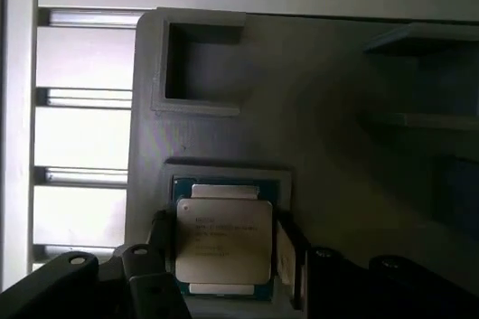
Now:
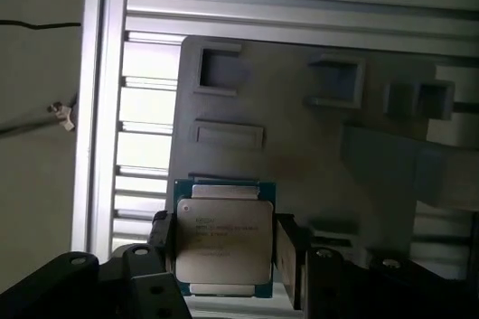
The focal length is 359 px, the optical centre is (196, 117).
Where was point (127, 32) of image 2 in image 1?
[43, 9]
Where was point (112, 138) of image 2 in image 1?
[23, 195]
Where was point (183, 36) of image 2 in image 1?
[141, 12]
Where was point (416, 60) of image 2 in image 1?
out of view
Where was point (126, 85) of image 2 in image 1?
[47, 103]
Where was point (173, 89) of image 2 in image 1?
[127, 107]
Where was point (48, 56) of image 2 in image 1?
hidden
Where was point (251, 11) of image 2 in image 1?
out of view
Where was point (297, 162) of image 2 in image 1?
[353, 228]
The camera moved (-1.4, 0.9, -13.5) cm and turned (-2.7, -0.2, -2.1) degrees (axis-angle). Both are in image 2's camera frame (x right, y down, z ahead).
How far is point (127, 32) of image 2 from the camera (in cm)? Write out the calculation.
In image 1: (43, 9)
Lens distortion: small
Without the rotation = (43, 9) rotated by (2.7, 0.2, 2.1) degrees = (46, -15)
Disparity in x = 46 - 127 = -81 px
Pixels from centre = 46 - 196 = -150 px
Depth = (focal length · move right - pixels from centre · move ahead) / disparity = (359 · (-1.4) - (-150) · (-13.5)) / (-81) = (-502.6 - 2025) / (-81) = -2527.6 / (-81) = 31.2 cm
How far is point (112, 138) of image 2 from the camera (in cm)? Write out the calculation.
In image 1: (23, 195)
Lens distortion: small
Without the rotation = (23, 195) rotated by (2.7, 0.2, 2.1) degrees = (24, 171)
Disparity in x = 24 - 112 = -88 px
Pixels from centre = 24 - 196 = -172 px
Depth = (focal length · move right - pixels from centre · move ahead) / disparity = (359 · (-1.4) - (-172) · (-13.5)) / (-88) = (-502.6 - 2322) / (-88) = -2824.6 / (-88) = 32.1 cm
